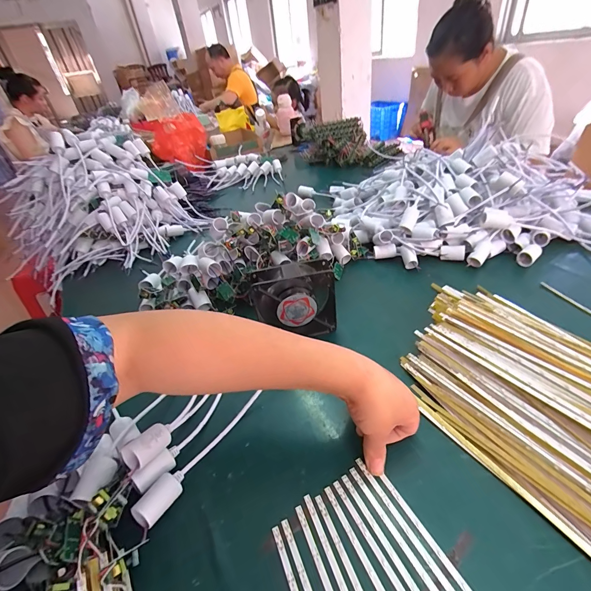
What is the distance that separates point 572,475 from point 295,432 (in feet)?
0.912

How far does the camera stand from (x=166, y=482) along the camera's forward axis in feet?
1.088

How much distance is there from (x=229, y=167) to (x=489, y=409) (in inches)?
45.00

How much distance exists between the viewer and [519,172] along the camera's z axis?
686 mm

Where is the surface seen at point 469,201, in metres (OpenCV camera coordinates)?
(0.350, -0.189, 0.636)

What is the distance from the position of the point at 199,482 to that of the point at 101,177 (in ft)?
2.631

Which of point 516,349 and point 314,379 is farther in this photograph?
point 516,349

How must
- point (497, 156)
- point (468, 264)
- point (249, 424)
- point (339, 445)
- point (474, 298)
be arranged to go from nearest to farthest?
point (339, 445) < point (249, 424) < point (474, 298) < point (468, 264) < point (497, 156)

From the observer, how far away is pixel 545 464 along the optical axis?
1.030 feet

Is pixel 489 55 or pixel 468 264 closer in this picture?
pixel 468 264

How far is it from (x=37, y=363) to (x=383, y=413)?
28.9cm

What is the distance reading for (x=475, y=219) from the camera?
0.656 meters

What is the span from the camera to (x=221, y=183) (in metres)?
1.196

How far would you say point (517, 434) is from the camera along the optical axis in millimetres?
337

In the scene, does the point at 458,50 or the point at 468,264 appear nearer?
the point at 468,264

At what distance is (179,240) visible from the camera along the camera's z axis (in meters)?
0.877

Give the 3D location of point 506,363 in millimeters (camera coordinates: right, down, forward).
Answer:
(258, 83, 387)

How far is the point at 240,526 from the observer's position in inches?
12.29

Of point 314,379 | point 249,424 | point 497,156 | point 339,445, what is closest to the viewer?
point 314,379

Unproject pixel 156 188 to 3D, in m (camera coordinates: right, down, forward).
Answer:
(-0.390, -0.300, 0.889)

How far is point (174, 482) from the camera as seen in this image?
0.336m

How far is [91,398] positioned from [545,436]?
431 mm

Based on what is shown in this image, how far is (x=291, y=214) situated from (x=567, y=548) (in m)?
0.556
